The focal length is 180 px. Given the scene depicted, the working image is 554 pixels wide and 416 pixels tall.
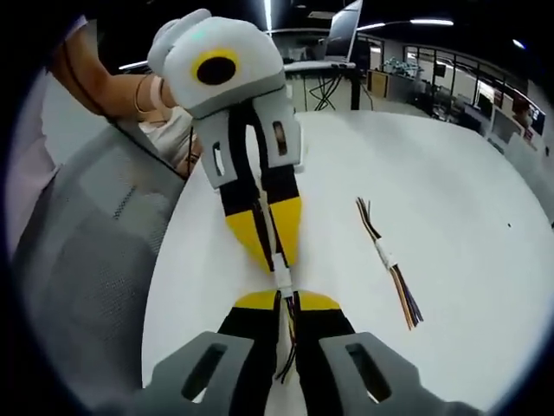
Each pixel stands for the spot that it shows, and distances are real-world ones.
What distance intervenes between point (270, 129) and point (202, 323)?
0.174 meters

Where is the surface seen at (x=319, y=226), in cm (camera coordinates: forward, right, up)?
(19.6, 4.0, -1.8)

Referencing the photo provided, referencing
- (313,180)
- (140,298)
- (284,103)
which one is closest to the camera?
(284,103)

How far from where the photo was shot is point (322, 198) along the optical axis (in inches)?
8.90

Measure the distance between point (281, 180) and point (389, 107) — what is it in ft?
13.192

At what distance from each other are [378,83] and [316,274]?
491.2cm

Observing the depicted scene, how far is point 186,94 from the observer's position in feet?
0.283

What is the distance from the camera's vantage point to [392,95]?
3.185 metres

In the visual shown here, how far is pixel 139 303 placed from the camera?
14.7cm

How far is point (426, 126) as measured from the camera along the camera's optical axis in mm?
411

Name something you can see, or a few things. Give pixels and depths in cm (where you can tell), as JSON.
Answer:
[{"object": "spare cable", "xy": [388, 260]}, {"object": "small white block", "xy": [282, 279], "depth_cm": 12.5}]

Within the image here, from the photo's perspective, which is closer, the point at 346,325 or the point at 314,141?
the point at 346,325

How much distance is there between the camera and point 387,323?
0.115m

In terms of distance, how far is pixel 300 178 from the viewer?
25.9cm

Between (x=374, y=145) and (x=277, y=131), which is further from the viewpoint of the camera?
(x=374, y=145)

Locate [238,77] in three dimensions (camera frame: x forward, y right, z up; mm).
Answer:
(85, -26, 78)

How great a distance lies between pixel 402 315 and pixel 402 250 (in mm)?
71

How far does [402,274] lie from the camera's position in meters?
0.142
